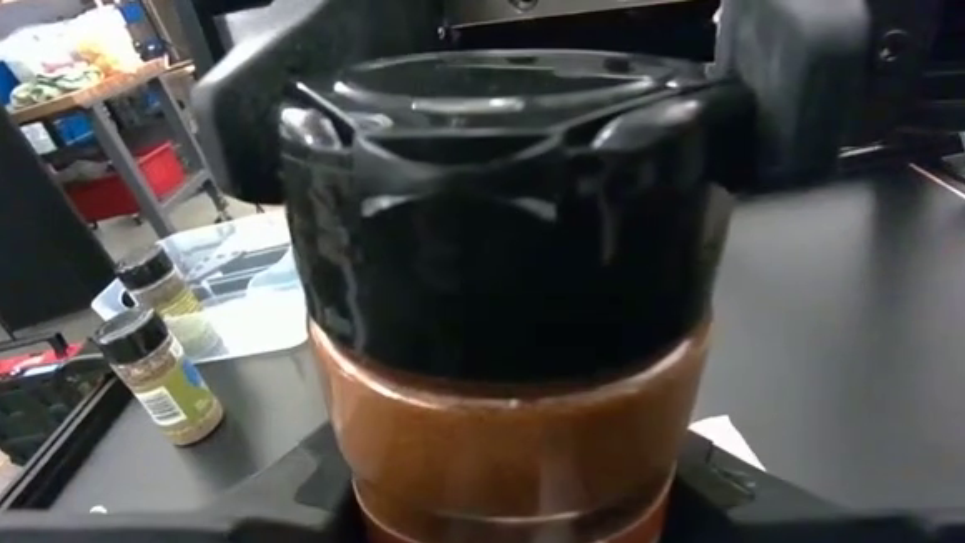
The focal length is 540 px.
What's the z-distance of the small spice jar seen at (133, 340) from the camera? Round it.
37 cm

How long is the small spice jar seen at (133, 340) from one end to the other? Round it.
11 cm

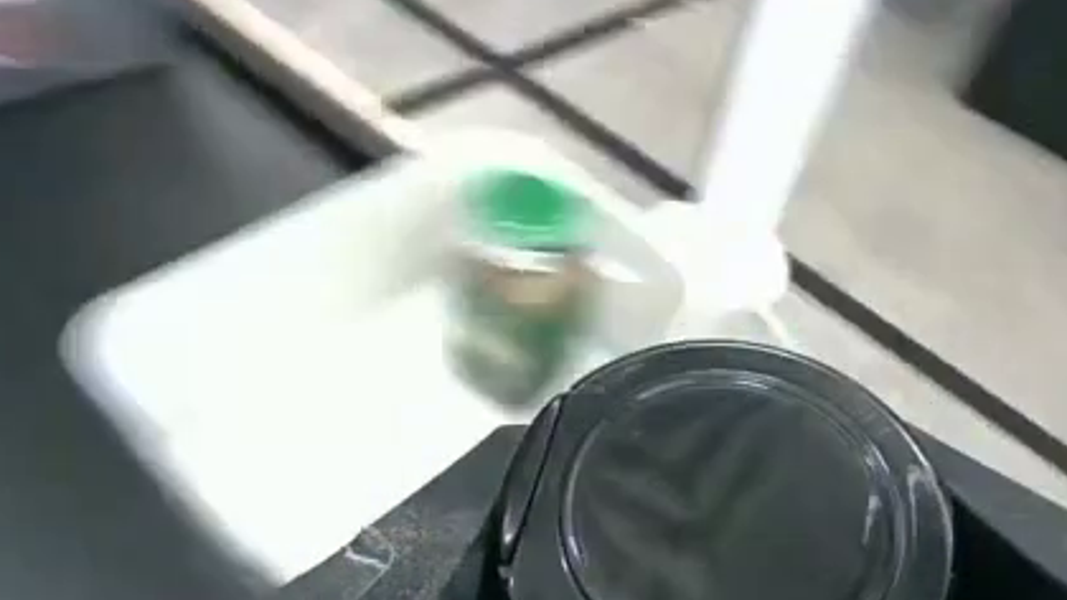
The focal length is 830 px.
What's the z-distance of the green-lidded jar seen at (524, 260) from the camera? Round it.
30 cm

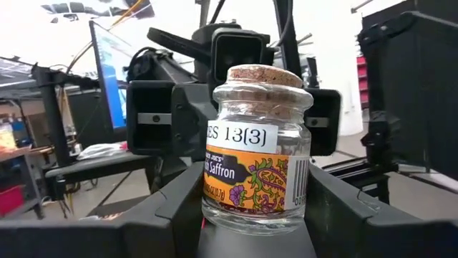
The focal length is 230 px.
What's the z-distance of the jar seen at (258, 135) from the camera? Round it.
8 cm

